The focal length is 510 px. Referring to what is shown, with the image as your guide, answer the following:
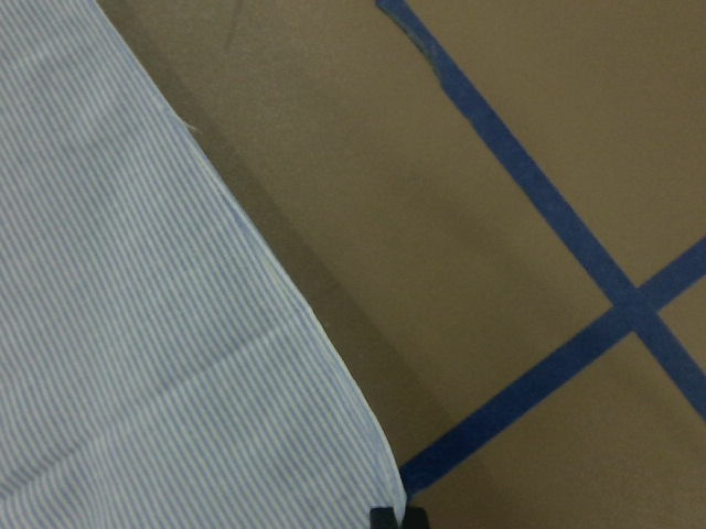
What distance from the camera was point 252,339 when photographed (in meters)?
0.170

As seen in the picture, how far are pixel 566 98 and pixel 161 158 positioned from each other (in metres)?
0.147

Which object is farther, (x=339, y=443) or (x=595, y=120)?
(x=595, y=120)

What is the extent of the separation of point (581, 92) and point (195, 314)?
0.158 m

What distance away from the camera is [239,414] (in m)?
0.165

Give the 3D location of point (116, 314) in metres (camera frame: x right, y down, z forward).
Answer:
(-0.081, 0.018, 0.174)

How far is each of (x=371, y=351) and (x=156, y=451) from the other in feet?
0.251

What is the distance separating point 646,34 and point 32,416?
25.5 centimetres

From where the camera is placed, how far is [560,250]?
0.578 ft

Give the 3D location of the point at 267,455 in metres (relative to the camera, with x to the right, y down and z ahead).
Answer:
(-0.028, 0.061, 0.162)

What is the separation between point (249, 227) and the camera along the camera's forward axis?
0.583ft

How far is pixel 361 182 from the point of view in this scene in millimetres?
180

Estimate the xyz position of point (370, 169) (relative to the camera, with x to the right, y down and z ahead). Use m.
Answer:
(0.005, -0.033, 0.181)

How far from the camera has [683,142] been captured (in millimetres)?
182

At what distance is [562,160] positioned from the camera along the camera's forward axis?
7.12 inches

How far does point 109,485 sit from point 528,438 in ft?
0.447

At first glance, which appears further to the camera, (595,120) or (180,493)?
(595,120)

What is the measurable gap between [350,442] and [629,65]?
167 millimetres

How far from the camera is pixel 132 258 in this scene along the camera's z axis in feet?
0.579

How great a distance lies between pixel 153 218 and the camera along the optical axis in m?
0.179

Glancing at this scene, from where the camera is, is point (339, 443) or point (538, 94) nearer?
point (339, 443)
